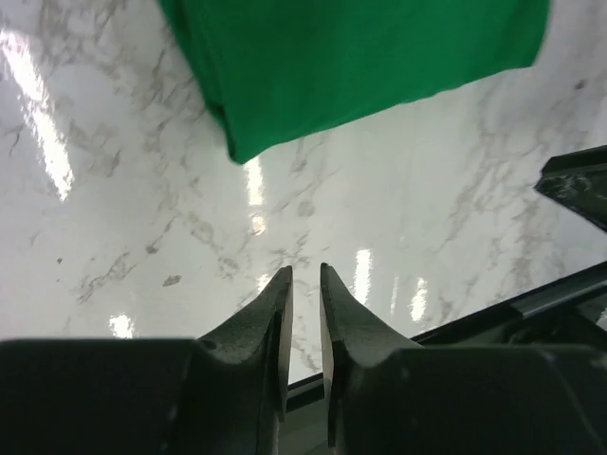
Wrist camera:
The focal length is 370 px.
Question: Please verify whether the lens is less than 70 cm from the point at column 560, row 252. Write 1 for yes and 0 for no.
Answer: 1

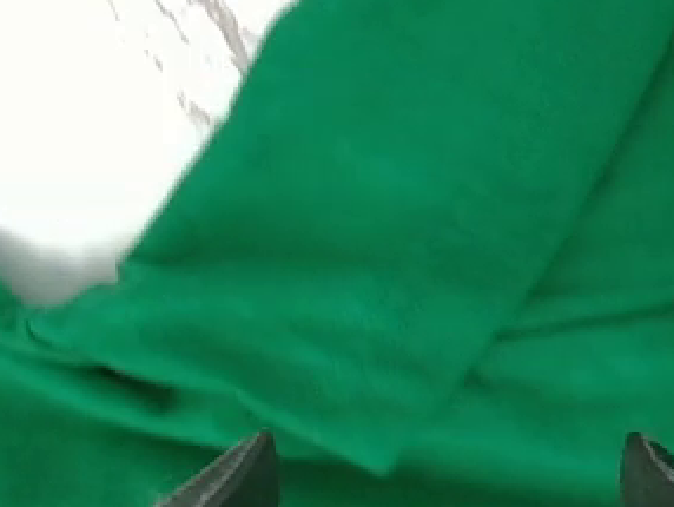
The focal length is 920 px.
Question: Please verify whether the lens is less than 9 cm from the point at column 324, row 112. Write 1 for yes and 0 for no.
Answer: 0

